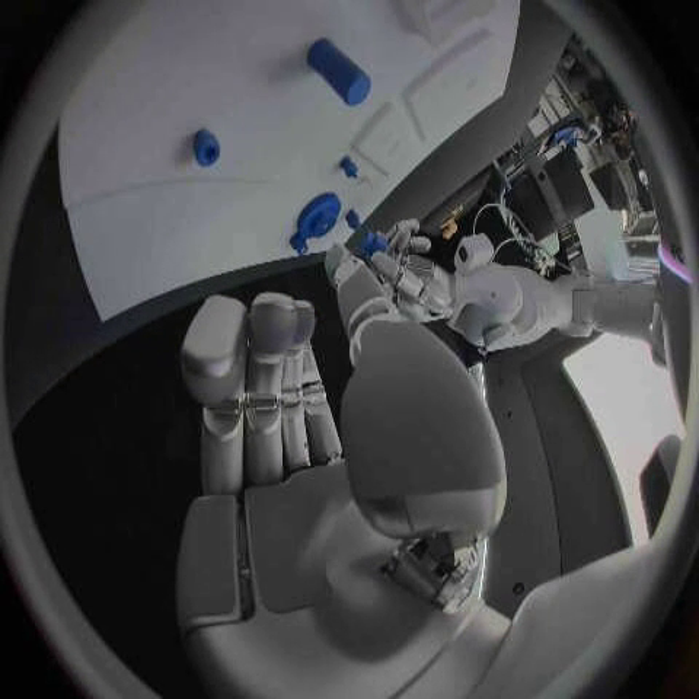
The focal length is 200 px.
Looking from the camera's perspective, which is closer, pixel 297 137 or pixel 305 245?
pixel 297 137

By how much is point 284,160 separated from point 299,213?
8.0cm

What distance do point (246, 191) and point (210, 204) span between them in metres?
0.033

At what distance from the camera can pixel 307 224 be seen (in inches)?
8.79

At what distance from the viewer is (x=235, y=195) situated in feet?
0.430

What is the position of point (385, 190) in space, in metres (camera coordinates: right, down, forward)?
(0.069, -0.215, 0.286)

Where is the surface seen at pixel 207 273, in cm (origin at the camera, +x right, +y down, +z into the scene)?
(-15.4, -6.9, 18.4)

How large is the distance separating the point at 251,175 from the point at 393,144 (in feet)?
0.544

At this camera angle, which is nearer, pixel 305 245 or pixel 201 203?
pixel 201 203

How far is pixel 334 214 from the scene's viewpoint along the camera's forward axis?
9.02 inches

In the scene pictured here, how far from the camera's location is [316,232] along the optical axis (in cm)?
23.6

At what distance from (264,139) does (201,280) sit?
0.147 m

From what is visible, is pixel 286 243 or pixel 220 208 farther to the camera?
pixel 286 243

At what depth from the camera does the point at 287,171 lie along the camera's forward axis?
0.145m

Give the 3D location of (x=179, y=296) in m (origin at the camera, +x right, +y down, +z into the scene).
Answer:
(-0.188, -0.048, 0.175)

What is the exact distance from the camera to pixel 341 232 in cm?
33.6

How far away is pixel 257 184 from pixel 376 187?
0.196 meters

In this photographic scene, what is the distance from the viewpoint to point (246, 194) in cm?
13.8

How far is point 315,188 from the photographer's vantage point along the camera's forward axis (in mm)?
190

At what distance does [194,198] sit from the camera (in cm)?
10.4

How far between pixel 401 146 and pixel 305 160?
13.2 cm
